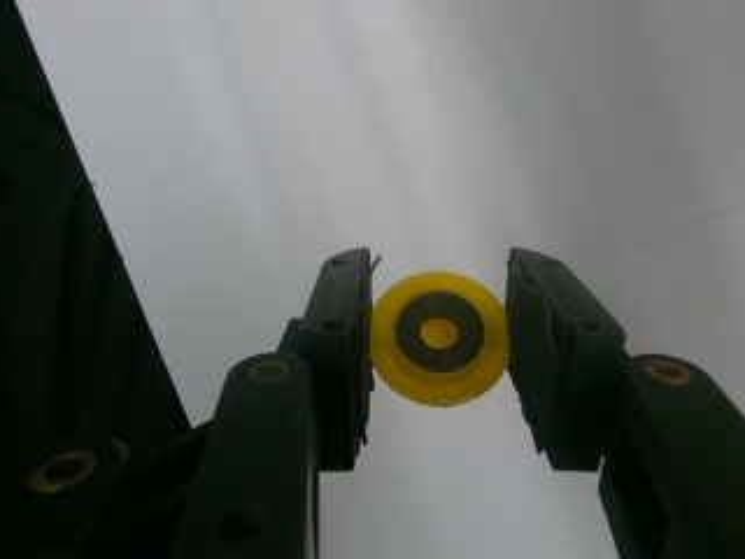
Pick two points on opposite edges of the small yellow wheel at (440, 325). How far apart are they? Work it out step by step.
Actual size ≈ 2.3 cm
Edge pixels: (440, 273), (440, 406)
Size in pixels = 406 - 273 = 133 px
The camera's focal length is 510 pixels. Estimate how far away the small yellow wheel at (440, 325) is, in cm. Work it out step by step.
Depth = focal length × actual size / size in pixels = 510 × 2.3 / 133 = 8.8 cm
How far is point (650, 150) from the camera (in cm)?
21.0
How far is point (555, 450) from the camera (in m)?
0.077
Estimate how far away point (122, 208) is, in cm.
23.2
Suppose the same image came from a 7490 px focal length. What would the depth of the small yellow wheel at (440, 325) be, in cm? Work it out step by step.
Depth = focal length × actual size / size in pixels = 7490 × 2.3 / 133 = 129.5 cm
